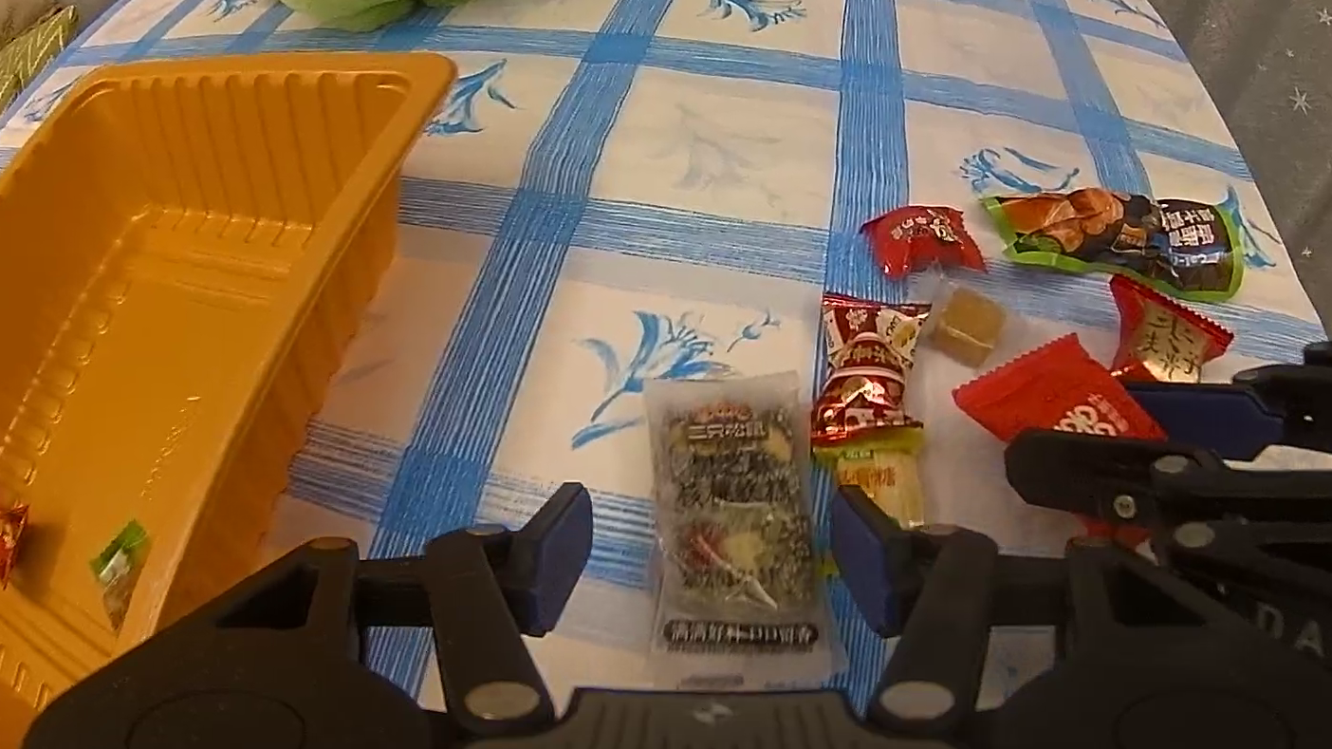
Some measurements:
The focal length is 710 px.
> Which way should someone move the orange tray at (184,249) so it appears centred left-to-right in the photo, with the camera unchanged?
right
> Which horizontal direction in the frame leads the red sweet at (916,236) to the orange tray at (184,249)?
left
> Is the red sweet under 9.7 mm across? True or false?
False.
